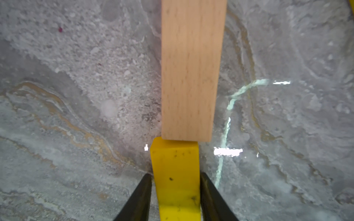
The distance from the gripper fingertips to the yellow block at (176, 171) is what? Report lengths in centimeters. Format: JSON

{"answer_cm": 2.1}

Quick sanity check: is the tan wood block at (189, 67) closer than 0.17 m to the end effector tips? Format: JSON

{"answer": true}

